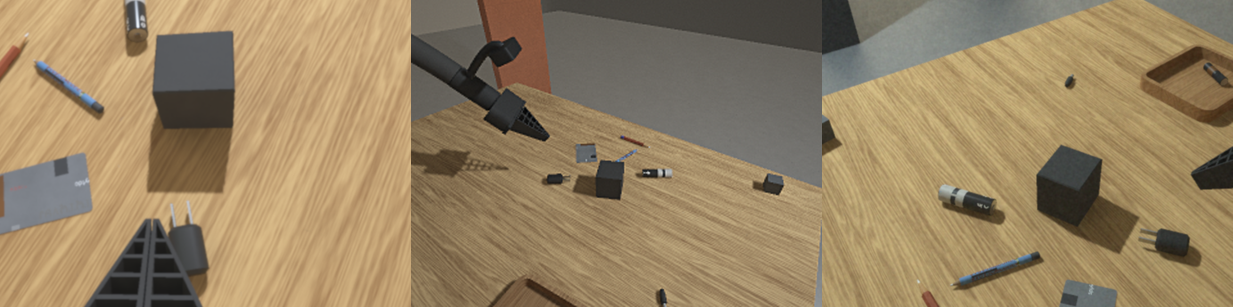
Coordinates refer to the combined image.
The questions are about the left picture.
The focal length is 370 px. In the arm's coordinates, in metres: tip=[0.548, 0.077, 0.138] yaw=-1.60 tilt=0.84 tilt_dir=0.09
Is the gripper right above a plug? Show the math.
Plug: at (189, 245)
Where the gripper would land if lowered vertically: (176, 259)
Gap right in the image ≈ 0.010 m
Gap up in the image ≈ 0.008 m
Image right, in the arm's axes = (cos(yaw), sin(yaw)) = (cos(-1.60), sin(-1.60)) = (-0.029, -1.000)
Image up, in the arm's axes = (-sin(yaw), cos(yaw)) = (1.000, -0.029)
Move = gap right × image right + gap up × image up = 0.010 × (-0.029, -1.000) + 0.008 × (1.000, -0.029) = (0.008, -0.010) m
Target = tip + move = (0.548, 0.077) + (0.008, -0.010) = (0.556, 0.067) m
Distance to move = √(0.008² + (-0.010)²) = 0.013 m
Lined up (within 0.02 m)? 0.013 < 0.02, so yes
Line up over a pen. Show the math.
Pen: at (69, 86)
Where the gripper would land if lowered vertically: (176, 259)
Gap right in the image ≈ -0.102 m
Gap up in the image ≈ 0.158 m
Image right, in the arm's axes = (cos(yaw), sin(yaw)) = (cos(-1.60), sin(-1.60)) = (-0.029, -1.000)
Image up, in the arm's axes = (-sin(yaw), cos(yaw)) = (1.000, -0.029)
Move = gap right × image right + gap up × image up = -0.102 × (-0.029, -1.000) + 0.158 × (1.000, -0.029) = (0.161, 0.097) m
Target = tip + move = (0.548, 0.077) + (0.161, 0.097) = (0.709, 0.174) m
Distance to move = √(0.161² + 0.097²) = 0.188 m
Lined up to begin with (within 0.02 m)? 0.188 ≥ 0.02, so no
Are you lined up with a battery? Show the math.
Battery: at (136, 9)
Where the gripper would land if lowered vertically: (176, 259)
Gap right in the image ≈ -0.038 m
Gap up in the image ≈ 0.233 m
Image right, in the arm's axes = (cos(yaw), sin(yaw)) = (cos(-1.60), sin(-1.60)) = (-0.029, -1.000)
Image up, in the arm's axes = (-sin(yaw), cos(yaw)) = (1.000, -0.029)
Move = gap right × image right + gap up × image up = -0.038 × (-0.029, -1.000) + 0.233 × (1.000, -0.029) = (0.234, 0.031) m
Target = tip + move = (0.548, 0.077) + (0.234, 0.031) = (0.782, 0.108) m
Distance to move = √(0.234² + 0.031²) = 0.236 m
Lined up (within 0.02 m)? 0.236 ≥ 0.02, so no
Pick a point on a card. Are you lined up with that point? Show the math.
Card: at (41, 193)
Where the gripper would land if lowered vertically: (176, 259)
Gap right in the image ≈ -0.118 m
Gap up in the image ≈ 0.057 m
Image right, in the arm's axes = (cos(yaw), sin(yaw)) = (cos(-1.60), sin(-1.60)) = (-0.029, -1.000)
Image up, in the arm's axes = (-sin(yaw), cos(yaw)) = (1.000, -0.029)
Move = gap right × image right + gap up × image up = -0.118 × (-0.029, -1.000) + 0.057 × (1.000, -0.029) = (0.060, 0.116) m
Target = tip + move = (0.548, 0.077) + (0.060, 0.116) = (0.608, 0.193) m
Distance to move = √(0.060² + 0.116²) = 0.131 m
Lined up (within 0.02 m)? 0.131 ≥ 0.02, so no
